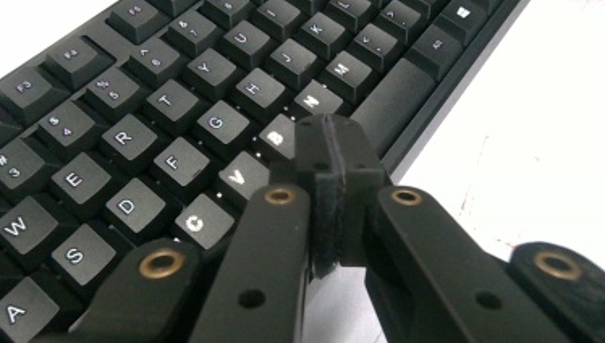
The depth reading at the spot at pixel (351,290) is 11.6 cm.
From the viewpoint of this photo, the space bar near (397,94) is 12.9 cm away.
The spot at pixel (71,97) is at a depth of 12.0 cm.
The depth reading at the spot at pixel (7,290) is 9.4 cm.
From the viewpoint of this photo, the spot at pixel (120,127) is 11.4 cm away.
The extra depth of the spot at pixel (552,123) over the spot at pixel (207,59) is 2.3 cm.
